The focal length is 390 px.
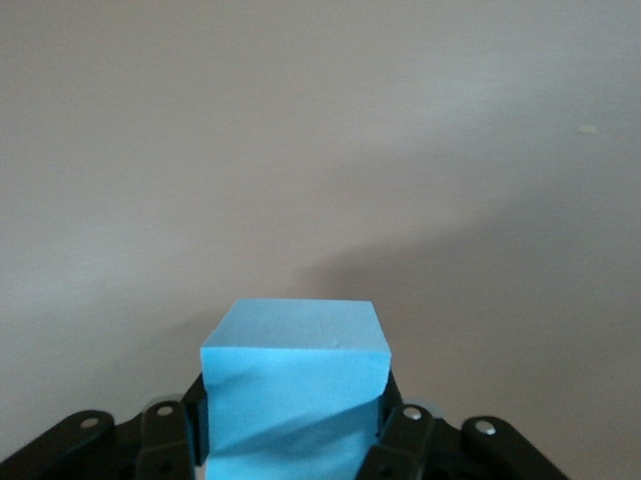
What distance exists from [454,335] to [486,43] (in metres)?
0.192

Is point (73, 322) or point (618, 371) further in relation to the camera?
point (618, 371)

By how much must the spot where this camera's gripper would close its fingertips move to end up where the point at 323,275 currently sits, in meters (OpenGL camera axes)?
(0.010, 0.042, -0.086)

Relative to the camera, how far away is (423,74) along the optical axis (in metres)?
0.247

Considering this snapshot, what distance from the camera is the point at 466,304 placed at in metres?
0.258

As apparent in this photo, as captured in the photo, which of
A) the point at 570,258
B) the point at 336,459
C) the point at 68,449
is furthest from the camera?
the point at 570,258

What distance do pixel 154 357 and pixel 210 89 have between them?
17.2cm

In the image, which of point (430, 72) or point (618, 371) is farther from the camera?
point (618, 371)

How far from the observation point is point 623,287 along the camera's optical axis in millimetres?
266

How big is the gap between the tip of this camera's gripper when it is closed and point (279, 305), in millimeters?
37

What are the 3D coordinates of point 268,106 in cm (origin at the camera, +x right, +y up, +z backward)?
(-3.4, 8.6, -24.1)

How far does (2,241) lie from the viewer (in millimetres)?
234

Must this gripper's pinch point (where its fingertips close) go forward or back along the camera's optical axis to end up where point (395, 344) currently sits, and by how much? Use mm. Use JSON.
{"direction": "forward", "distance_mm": 92}

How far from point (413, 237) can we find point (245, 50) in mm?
157

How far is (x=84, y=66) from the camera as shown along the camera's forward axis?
0.231 metres

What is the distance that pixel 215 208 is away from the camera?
0.242 metres

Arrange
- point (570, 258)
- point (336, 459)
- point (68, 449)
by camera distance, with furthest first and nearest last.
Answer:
point (570, 258) > point (336, 459) > point (68, 449)

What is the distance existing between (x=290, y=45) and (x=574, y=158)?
0.200m

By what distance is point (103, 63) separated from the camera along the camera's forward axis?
0.232 m

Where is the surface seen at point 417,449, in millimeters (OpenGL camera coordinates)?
(23, -50, -93)

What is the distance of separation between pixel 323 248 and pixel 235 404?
0.136m

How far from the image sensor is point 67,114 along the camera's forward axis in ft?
0.761

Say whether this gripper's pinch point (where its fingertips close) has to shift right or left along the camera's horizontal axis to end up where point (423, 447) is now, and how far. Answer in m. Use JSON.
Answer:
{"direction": "right", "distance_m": 0.035}

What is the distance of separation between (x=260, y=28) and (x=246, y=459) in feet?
0.763

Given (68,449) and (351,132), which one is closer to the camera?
(68,449)

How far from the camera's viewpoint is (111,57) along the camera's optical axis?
0.761 ft

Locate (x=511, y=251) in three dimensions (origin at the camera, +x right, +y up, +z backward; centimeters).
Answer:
(12.5, -0.5, -25.8)
